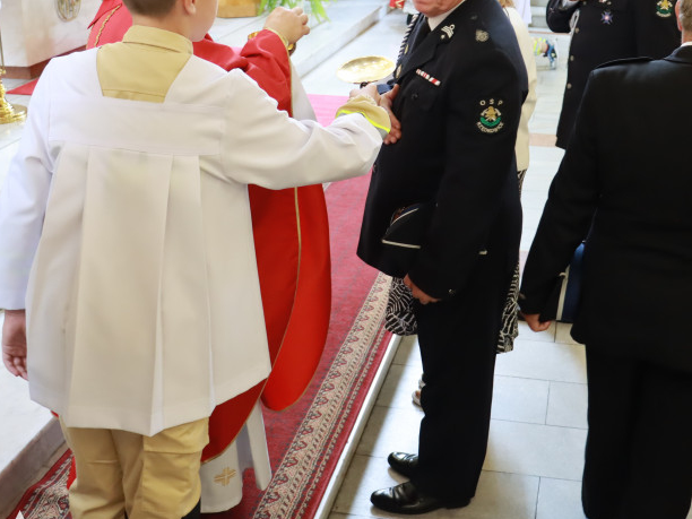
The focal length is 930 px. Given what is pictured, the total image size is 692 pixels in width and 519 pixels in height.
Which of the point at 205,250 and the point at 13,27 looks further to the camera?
the point at 13,27

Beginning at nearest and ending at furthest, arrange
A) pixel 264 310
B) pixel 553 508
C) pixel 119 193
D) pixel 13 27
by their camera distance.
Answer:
pixel 119 193, pixel 264 310, pixel 553 508, pixel 13 27

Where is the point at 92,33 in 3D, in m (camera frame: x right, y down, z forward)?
(-0.68, -0.60, 2.50)

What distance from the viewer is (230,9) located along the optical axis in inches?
320

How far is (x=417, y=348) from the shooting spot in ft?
11.6

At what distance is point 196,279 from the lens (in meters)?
1.76

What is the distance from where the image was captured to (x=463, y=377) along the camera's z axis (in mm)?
2422

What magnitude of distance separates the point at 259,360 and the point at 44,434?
1.09m

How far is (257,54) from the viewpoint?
79.1 inches

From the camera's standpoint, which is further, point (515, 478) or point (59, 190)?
point (515, 478)

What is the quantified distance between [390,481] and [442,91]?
1.24 meters

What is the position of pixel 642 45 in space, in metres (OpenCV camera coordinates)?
(1.06, -0.77, 3.24)

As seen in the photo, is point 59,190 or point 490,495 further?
point 490,495

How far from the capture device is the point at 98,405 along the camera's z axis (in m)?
1.78

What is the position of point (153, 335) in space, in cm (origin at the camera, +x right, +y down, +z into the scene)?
(-36, 14, 175)

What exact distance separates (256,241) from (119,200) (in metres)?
0.47

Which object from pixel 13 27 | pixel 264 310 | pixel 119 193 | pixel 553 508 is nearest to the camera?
pixel 119 193

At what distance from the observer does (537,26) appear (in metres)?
9.90

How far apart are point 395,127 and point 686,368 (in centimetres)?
85

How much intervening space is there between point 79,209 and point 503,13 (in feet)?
3.58

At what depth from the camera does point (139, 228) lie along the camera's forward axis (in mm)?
1720

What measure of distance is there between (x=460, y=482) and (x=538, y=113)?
4.61 metres

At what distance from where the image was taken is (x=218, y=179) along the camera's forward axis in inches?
69.1
